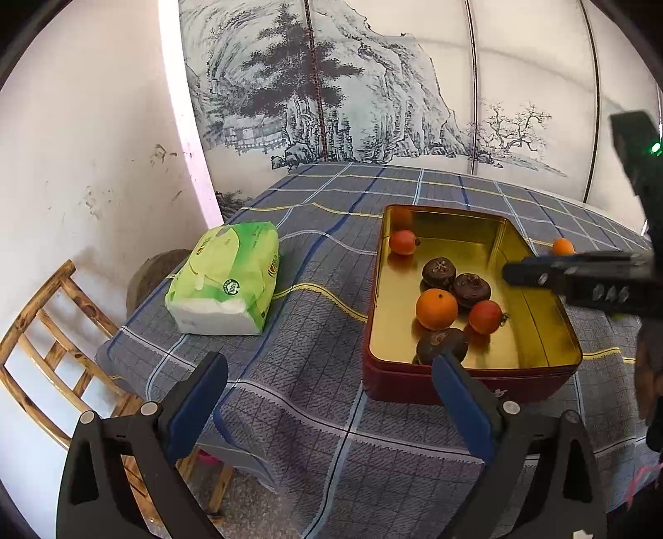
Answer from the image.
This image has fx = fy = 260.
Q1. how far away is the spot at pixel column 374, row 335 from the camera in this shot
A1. 21.8cm

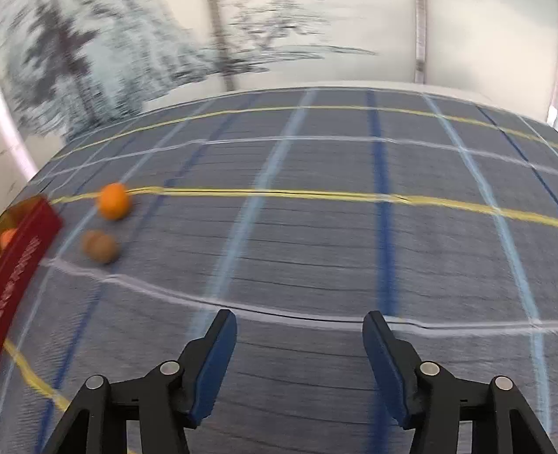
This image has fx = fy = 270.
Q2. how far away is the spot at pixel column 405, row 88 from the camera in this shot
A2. 43.5cm

